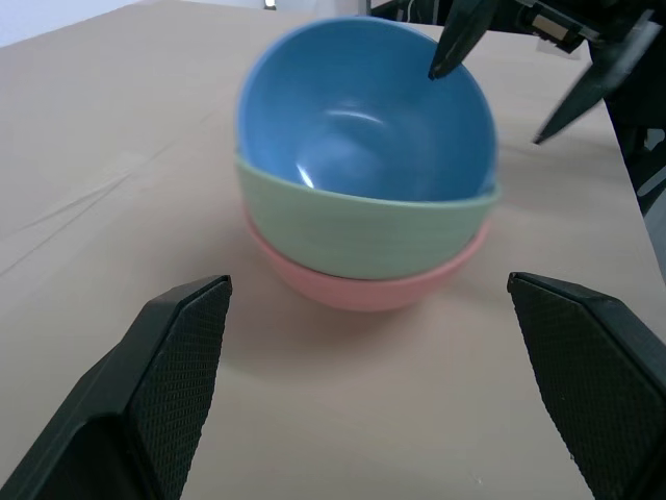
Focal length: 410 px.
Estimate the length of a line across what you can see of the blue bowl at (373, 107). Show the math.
Actual span ~ 13.2 cm
Opposite edges: (243, 89), (493, 125)
Apparent span = sqrt((493 - 243)**2 + (125 - 89)**2) = 253 px
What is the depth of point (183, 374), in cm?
7.1
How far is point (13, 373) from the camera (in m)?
0.21
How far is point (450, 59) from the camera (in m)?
0.21
